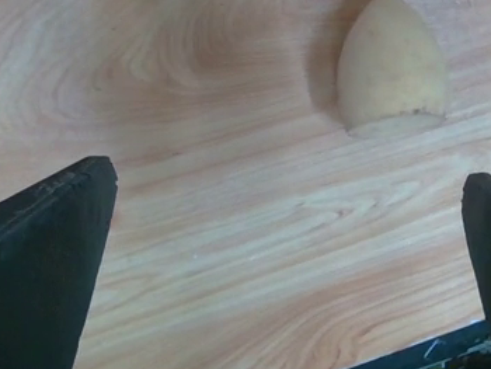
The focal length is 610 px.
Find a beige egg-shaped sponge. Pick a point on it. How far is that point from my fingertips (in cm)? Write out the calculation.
Where the fingertips would meet: pixel (286, 177), depth ~ 14.9 cm
Beige egg-shaped sponge: pixel (392, 68), depth ~ 20.4 cm
Ahead = object depth - fingertip depth = 20.4 - 14.9 = 5.5 cm
Right of the fingertips ~ 3.5 cm
Down from the fingertips ~ -3.0 cm
Distance = sqrt(ahead**2 + right**2 + down**2) = sqrt(5.5**2 + 3.5**2 + (-3.0)**2) = 7.2 cm
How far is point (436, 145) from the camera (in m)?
0.253
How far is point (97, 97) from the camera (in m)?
0.227
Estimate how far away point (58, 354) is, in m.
0.116
